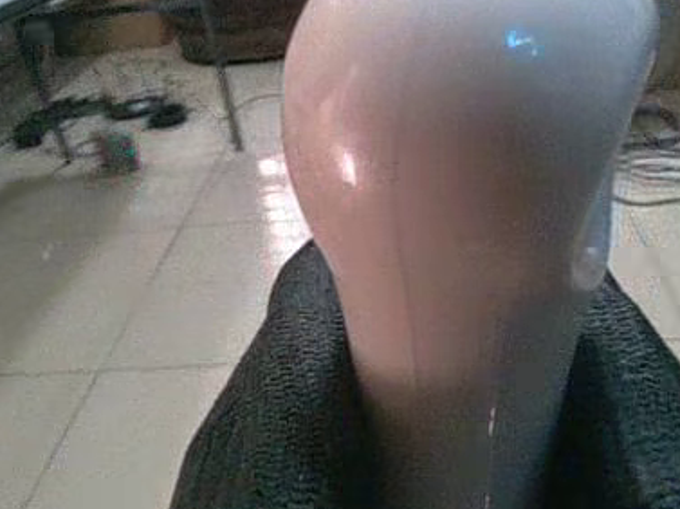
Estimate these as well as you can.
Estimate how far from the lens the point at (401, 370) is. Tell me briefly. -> The depth of the point at (401, 370) is 6.1 cm.
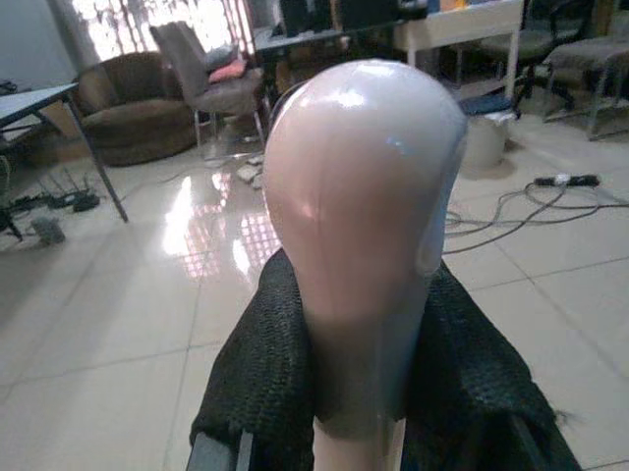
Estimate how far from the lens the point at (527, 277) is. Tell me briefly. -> The depth of the point at (527, 277) is 113.2 cm.
